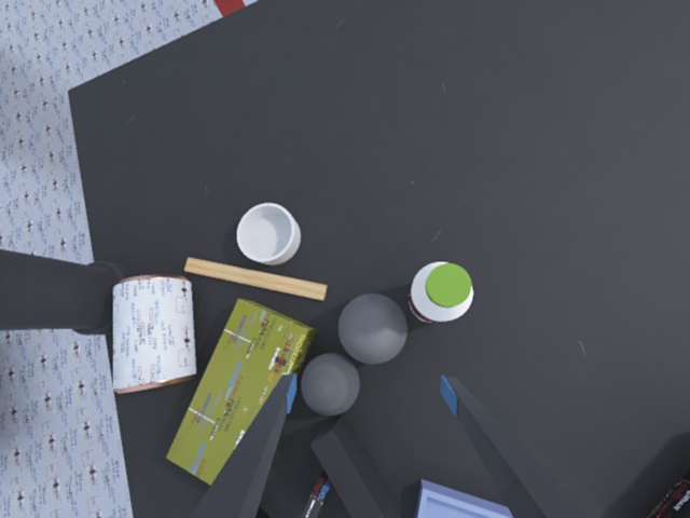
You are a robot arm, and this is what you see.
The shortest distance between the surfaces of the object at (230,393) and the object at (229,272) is 0.018 meters.
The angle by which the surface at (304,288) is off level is 1 deg.
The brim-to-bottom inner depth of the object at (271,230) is 0.023 meters.
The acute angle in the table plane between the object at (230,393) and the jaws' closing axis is 68 deg.
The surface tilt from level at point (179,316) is 76 deg.
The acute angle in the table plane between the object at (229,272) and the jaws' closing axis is 11 deg.
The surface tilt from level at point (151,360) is 32 deg.
